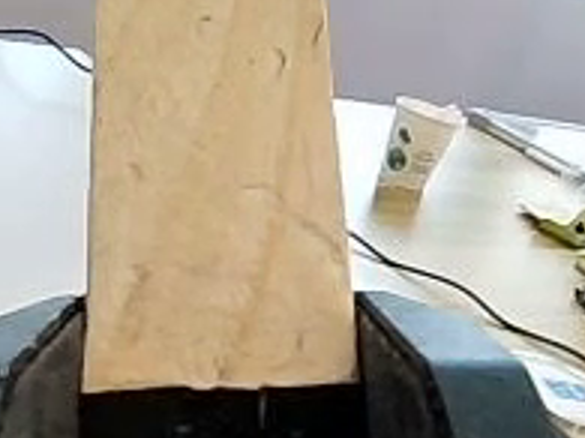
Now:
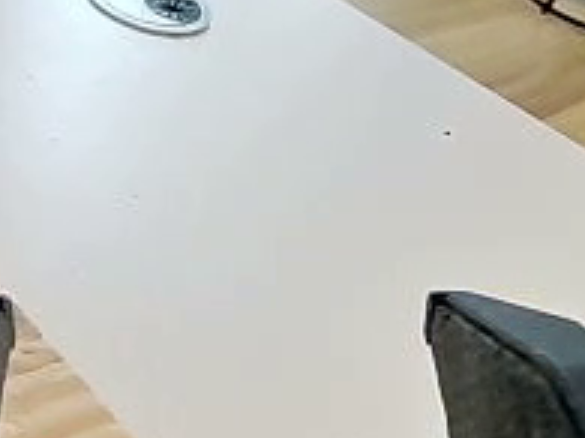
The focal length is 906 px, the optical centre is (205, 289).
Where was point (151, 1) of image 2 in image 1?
out of view
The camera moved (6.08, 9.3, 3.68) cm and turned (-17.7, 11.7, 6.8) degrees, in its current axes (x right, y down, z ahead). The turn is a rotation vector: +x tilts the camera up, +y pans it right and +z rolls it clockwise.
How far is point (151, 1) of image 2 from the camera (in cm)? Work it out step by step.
In image 1: out of view, so can't triangulate
Depth ≈ 43.4 cm
